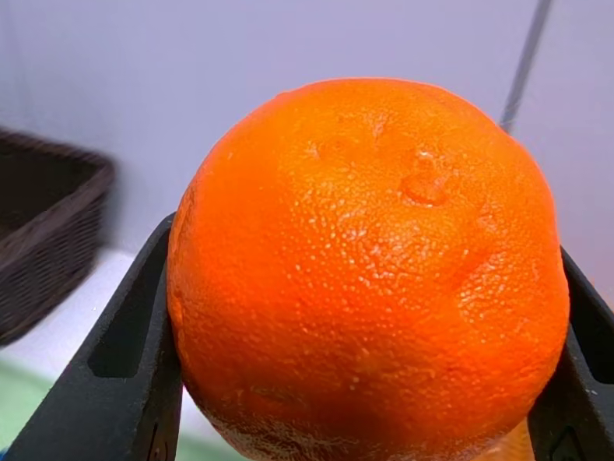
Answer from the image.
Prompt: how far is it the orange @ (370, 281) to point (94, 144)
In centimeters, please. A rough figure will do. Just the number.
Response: 45

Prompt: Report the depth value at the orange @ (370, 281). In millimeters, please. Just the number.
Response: 68

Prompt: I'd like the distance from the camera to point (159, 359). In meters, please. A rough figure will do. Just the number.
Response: 0.09

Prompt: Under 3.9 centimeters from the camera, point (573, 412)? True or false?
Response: False

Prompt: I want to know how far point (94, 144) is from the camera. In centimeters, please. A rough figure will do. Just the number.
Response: 46

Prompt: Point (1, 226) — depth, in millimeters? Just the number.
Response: 524

